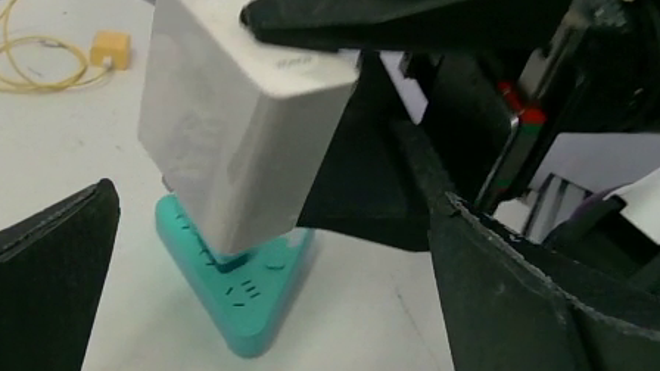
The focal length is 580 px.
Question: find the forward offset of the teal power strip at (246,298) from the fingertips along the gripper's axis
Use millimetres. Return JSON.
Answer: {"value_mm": 95}

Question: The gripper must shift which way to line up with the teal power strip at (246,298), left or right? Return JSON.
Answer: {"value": "left"}

